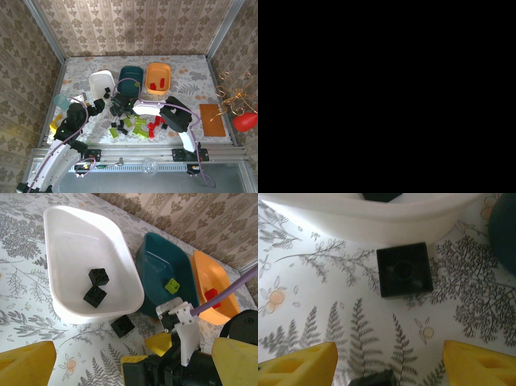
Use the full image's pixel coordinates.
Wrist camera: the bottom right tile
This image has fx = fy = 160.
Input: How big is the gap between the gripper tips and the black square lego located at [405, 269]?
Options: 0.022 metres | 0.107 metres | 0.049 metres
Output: 0.049 metres
